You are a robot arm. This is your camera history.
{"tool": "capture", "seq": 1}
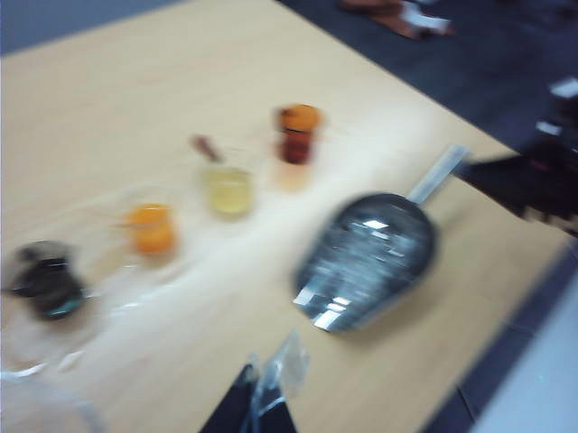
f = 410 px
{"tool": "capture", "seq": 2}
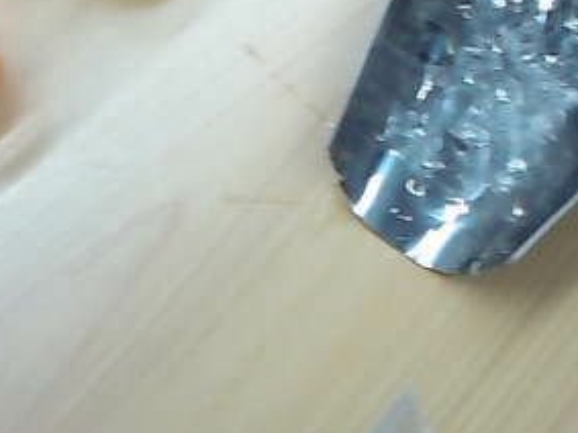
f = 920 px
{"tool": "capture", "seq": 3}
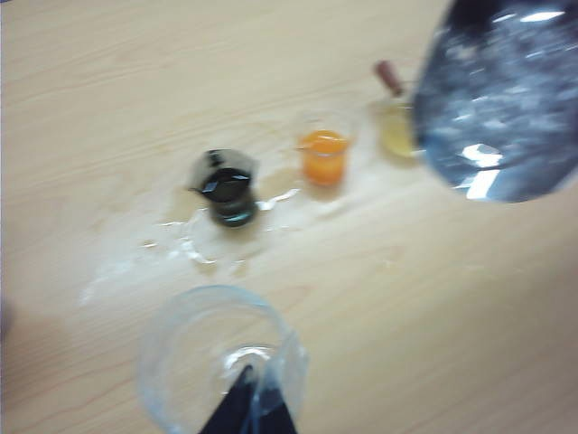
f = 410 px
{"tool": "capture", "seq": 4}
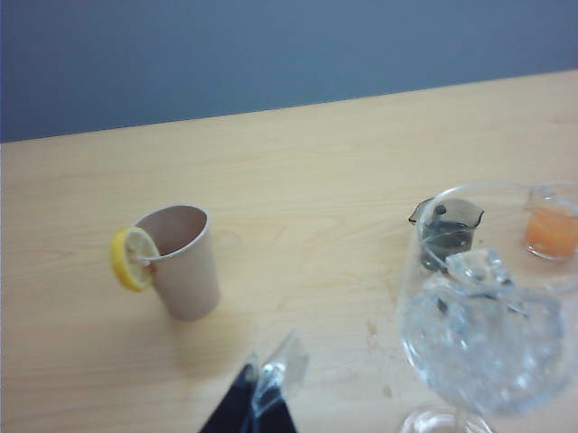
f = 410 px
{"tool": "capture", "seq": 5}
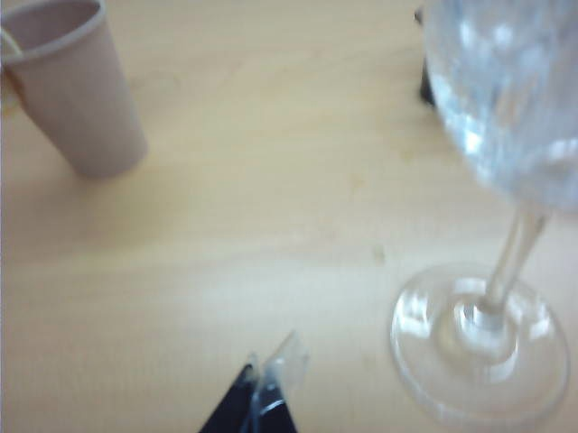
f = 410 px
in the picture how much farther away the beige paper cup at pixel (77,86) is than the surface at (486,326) approximately 0.04 m
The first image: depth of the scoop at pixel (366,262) approximately 0.45 m
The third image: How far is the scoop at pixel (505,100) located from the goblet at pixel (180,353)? approximately 0.32 m
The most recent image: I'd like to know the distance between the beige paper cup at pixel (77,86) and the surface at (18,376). approximately 0.15 m
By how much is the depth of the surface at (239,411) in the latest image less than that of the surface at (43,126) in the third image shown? 0.41 m
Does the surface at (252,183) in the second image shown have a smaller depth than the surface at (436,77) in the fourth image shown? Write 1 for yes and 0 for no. 1
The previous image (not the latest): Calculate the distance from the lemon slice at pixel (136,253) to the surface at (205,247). approximately 0.06 m
